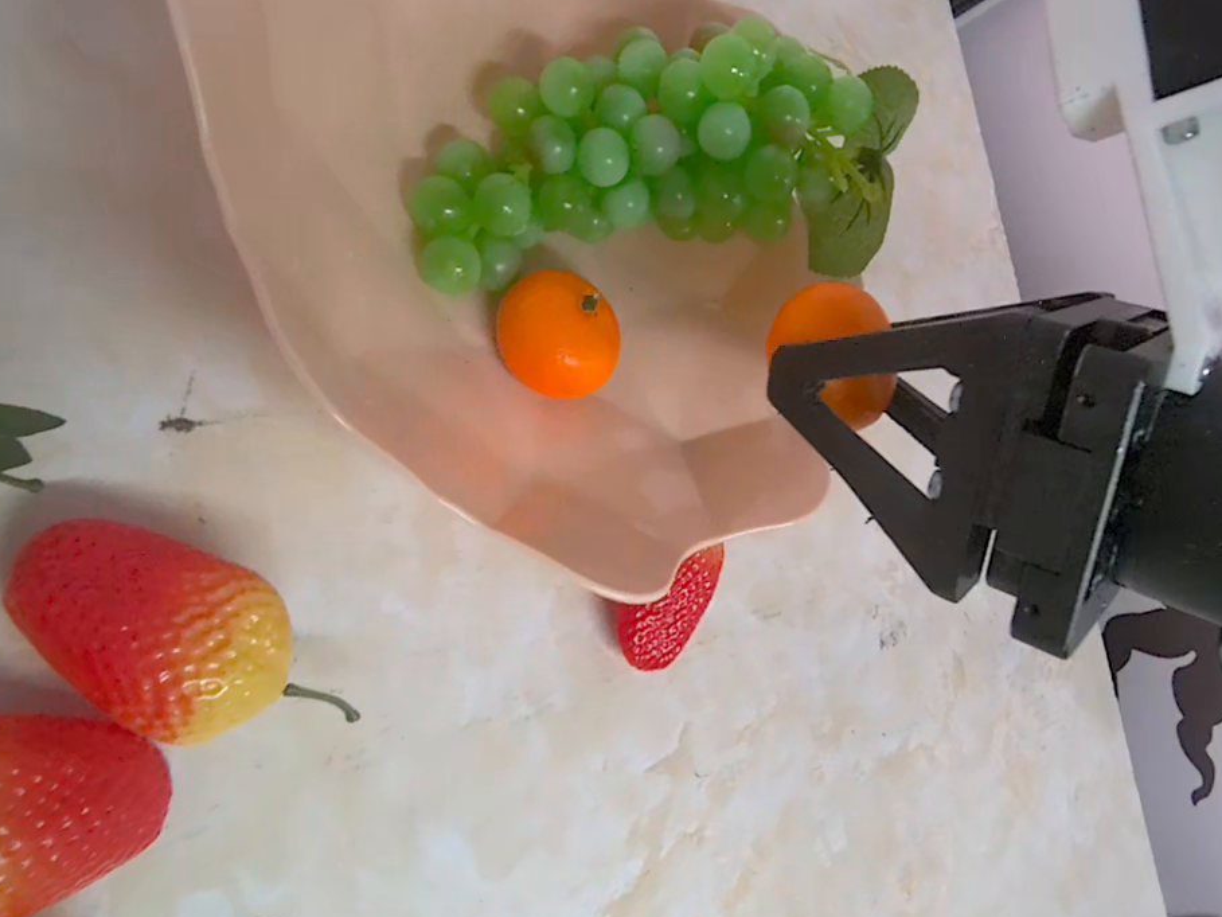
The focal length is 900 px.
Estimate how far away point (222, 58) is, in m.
0.208
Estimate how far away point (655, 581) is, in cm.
25.9
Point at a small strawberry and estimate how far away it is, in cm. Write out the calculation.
Pixel: (643, 635)
Endpoints: (623, 652), (717, 583)
Size in pixels = √((717 - 623)² + (652 - 583)²) = 117 px
True size ≈ 4.2 cm
Distance from the camera = focal length · true size / size in pixels = 900 · 4.2 / 117 = 32.3 cm
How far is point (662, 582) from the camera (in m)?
0.261
